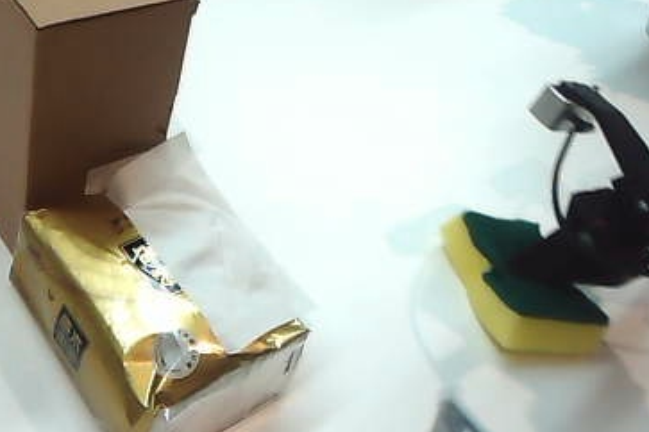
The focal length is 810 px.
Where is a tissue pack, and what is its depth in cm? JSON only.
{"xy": [143, 354], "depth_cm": 37.9}
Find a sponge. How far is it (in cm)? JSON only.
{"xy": [528, 316], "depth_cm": 49.8}
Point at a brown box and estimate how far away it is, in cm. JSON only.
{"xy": [33, 31], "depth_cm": 36.9}
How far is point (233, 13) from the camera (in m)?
0.755
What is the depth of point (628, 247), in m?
0.481
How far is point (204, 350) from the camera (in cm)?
38.2
